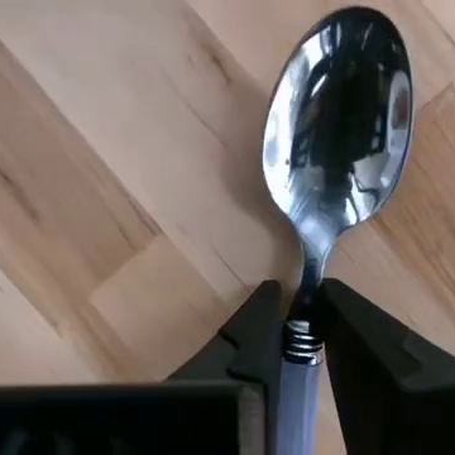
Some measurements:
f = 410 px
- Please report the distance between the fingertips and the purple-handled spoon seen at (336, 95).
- 5.1cm.
